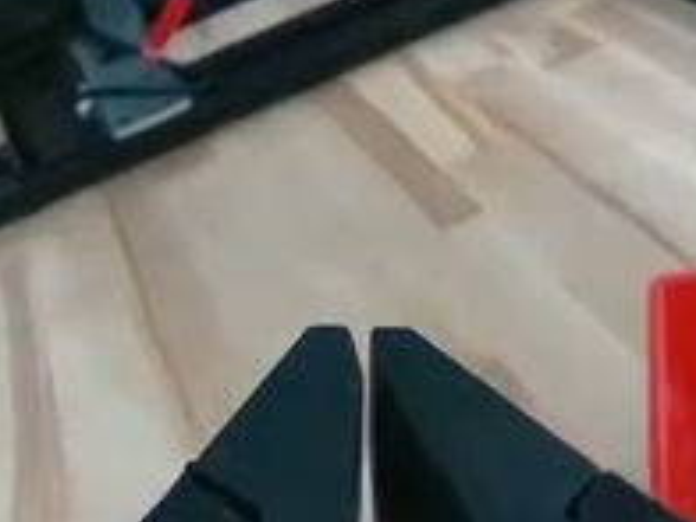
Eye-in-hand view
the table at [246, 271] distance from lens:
57.4 centimeters.
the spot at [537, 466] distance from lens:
7.8 centimeters.
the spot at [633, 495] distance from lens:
7.5 centimeters.
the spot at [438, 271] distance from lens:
52.9 centimeters.
